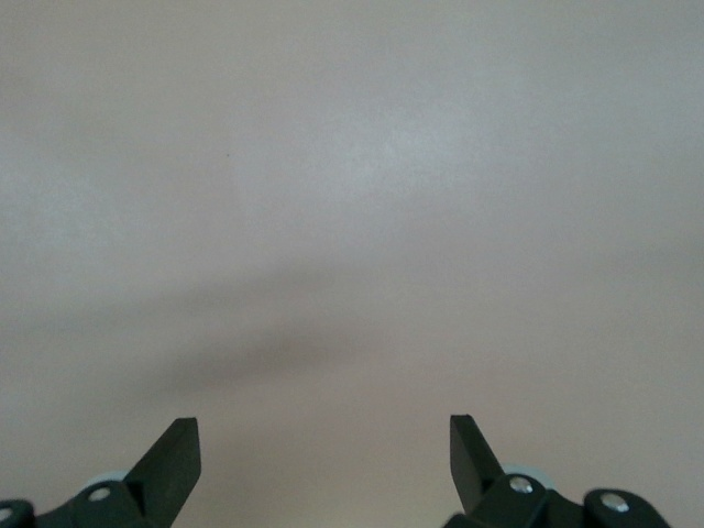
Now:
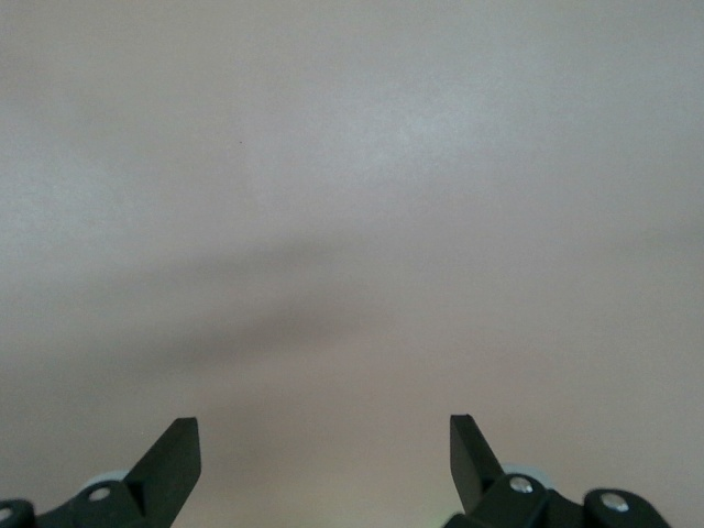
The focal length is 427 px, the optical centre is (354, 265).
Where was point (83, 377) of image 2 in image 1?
[63, 394]
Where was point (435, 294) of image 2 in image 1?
[422, 305]
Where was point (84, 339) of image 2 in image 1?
[65, 354]
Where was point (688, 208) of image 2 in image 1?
[667, 219]
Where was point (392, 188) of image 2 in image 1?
[378, 200]
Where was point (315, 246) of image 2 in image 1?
[302, 258]
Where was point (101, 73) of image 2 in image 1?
[90, 87]
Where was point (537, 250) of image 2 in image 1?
[522, 261]
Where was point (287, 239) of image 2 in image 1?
[274, 251]
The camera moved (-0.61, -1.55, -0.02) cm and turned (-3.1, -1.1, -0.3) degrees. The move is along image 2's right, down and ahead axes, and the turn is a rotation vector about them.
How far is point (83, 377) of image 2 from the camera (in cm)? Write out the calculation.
Match in image 1: (63, 394)
Lens distortion: small
With the camera's turn undone = (63, 394) rotated by (3.1, 1.1, 0.3) degrees = (78, 366)
Parallax in y = 366 - 377 = -11 px
Pixels from centre = 366 - 265 = 101 px
Depth = (focal length × move down - pixels from centre × move ahead) / parallax = (427 × (-1.55) - 101 × (-0.02)) / (-11) = (-661.85 - (-2.02)) / (-11) = -659.83 / (-11) = 60.0 cm
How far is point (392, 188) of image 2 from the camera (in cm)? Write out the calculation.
Match in image 1: (378, 200)
Lens distortion: small
With the camera's turn undone = (378, 200) rotated by (3.1, 1.1, 0.3) degrees = (387, 176)
Parallax in y = 176 - 188 = -12 px
Pixels from centre = 176 - 265 = -89 px
Depth = (focal length × move down - pixels from centre × move ahead) / parallax = (427 × (-1.55) - (-89) × (-0.02)) / (-12) = (-661.85 - 1.78) / (-12) = -663.63 / (-12) = 55.3 cm
